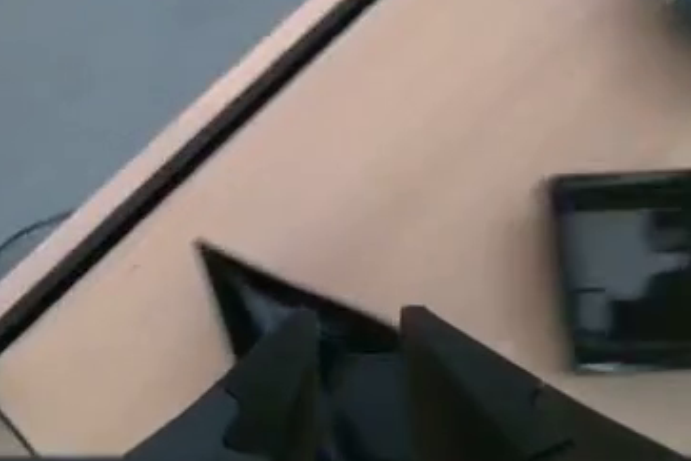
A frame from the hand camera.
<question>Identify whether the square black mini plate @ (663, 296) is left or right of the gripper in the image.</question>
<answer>Right for the square black mini plate @ (663, 296).</answer>
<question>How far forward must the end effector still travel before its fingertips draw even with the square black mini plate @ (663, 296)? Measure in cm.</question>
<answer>I'd say 7.5cm.</answer>
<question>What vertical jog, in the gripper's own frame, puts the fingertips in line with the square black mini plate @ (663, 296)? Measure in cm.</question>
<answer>Move the gripper 2.8cm down.</answer>
